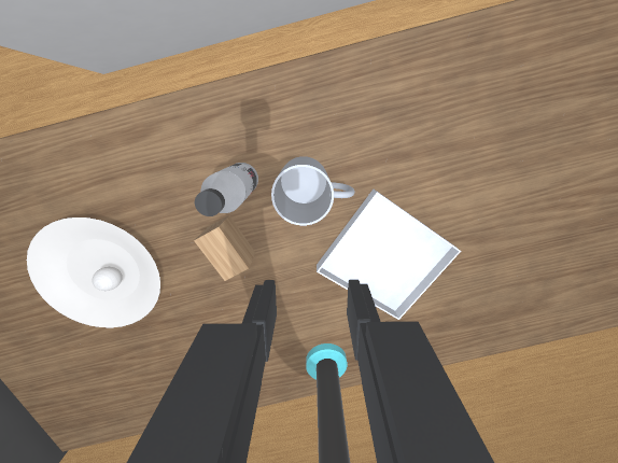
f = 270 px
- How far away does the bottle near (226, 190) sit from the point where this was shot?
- 33 centimeters from the camera.
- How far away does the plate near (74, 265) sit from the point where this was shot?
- 52 centimeters from the camera.
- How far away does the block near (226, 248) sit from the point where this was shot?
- 45 centimeters from the camera.
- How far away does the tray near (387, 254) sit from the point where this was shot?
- 52 centimeters from the camera.
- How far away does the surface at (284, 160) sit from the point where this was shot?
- 46 centimeters from the camera.
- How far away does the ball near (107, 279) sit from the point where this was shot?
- 49 centimeters from the camera.
